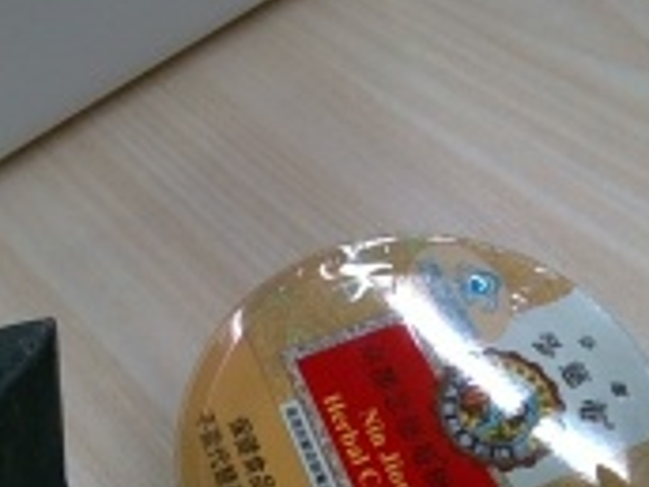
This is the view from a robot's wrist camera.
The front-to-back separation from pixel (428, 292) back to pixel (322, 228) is 4.2 centimeters.
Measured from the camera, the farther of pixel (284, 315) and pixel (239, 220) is pixel (239, 220).
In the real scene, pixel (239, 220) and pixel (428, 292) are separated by 5.7 centimeters, point to point.
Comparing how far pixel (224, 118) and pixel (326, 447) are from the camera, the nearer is pixel (326, 447).
